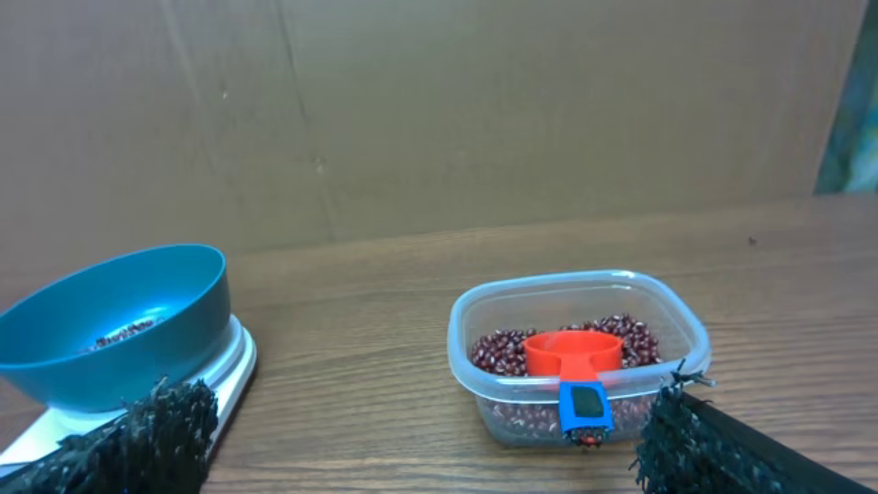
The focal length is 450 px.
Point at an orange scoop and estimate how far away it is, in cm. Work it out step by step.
Pixel: (565, 361)
Opposite edges: (527, 356), (620, 356)
Size in the image = 620 - 527 = 93 px
Actual size ≈ 5.8 cm
Depth = focal length · actual size / size in the image = 450 · 5.8 / 93 = 28.1 cm
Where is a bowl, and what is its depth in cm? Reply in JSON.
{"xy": [159, 286], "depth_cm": 42.5}
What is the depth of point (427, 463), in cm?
29.7
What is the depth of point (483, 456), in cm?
29.6
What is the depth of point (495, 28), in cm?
51.6
